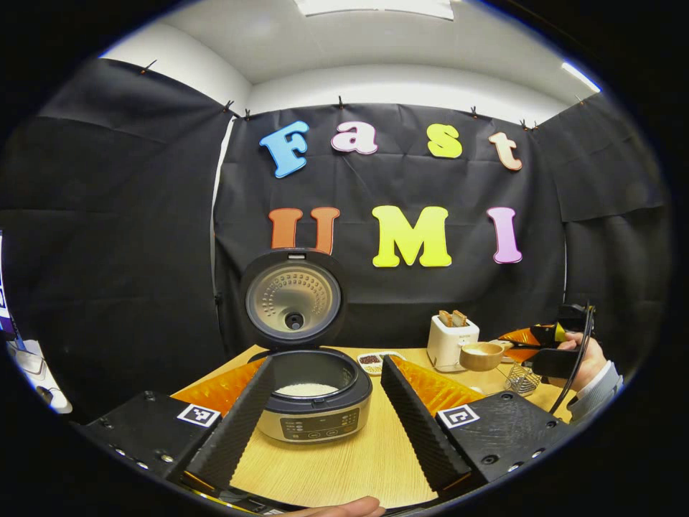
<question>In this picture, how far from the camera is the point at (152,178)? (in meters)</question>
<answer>0.628 meters.</answer>
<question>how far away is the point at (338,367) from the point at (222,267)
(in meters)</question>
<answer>0.791 meters.</answer>
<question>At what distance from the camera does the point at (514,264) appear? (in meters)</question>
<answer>0.856 meters.</answer>
